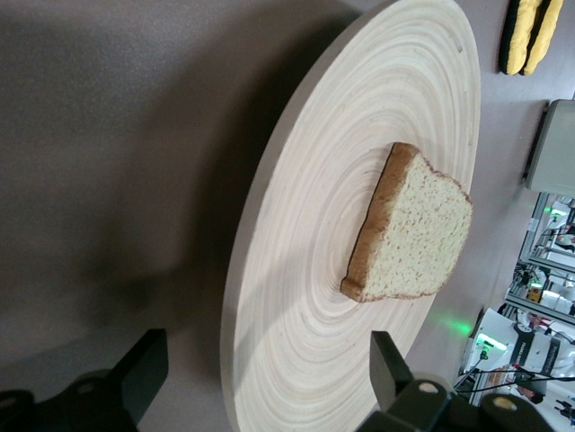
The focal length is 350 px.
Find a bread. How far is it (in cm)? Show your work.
Position in the image: (414, 231)
Edge pixels: (390, 296), (436, 171)
Size in pixels = √((436 - 390)² + (296 - 171)²) = 133 px
Real size ≈ 10.5 cm
Depth = focal length · real size / size in pixels = 350 · 10.5 / 133 = 27.6 cm
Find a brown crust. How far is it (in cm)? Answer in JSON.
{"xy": [392, 180], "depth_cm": 25.0}
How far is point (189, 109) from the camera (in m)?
0.14
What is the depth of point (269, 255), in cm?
15.8
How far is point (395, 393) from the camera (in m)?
0.12
